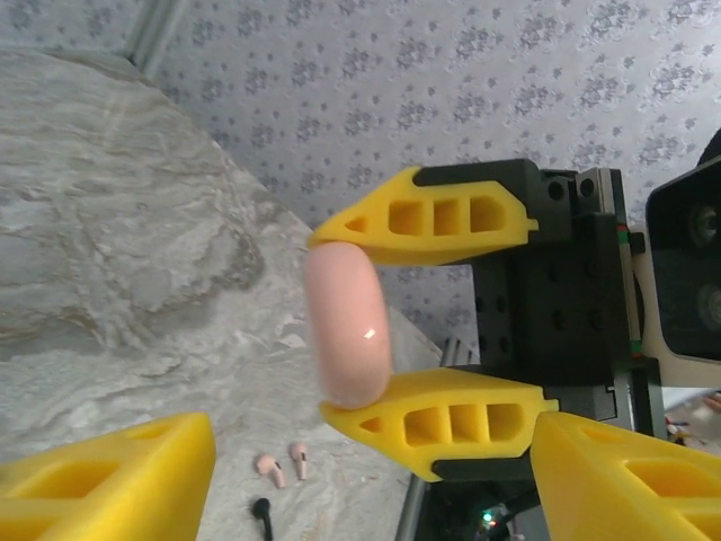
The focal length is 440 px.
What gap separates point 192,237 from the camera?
526mm

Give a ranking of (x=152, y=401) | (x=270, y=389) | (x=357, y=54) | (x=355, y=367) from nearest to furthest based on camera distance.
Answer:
(x=355, y=367) → (x=152, y=401) → (x=270, y=389) → (x=357, y=54)

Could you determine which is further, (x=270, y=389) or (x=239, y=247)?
(x=239, y=247)

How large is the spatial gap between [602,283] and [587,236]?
1.5 cm

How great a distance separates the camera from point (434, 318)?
77.0 centimetres

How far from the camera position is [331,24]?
0.65 m

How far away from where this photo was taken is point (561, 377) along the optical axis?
13.7 centimetres

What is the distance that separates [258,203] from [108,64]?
0.979ft

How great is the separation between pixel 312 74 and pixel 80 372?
533 mm

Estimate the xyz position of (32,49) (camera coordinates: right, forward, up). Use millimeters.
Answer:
(-416, 558, 282)

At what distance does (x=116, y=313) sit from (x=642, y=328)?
0.40 metres

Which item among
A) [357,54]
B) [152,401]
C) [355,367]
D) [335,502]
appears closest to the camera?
[355,367]

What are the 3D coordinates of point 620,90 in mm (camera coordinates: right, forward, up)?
(343, 572, 235)

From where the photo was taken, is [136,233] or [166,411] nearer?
[166,411]

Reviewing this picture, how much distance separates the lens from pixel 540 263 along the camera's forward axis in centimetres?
14.9

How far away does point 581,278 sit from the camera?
0.449 ft

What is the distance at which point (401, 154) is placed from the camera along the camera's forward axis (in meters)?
0.69

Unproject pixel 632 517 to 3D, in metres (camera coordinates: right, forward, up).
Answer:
(0.039, 0.062, -0.035)

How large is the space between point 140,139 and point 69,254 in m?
0.24

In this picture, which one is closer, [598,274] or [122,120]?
[598,274]

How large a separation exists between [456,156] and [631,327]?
565 mm

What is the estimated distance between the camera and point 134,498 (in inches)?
2.51

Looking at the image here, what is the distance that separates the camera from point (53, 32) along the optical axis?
0.59 meters
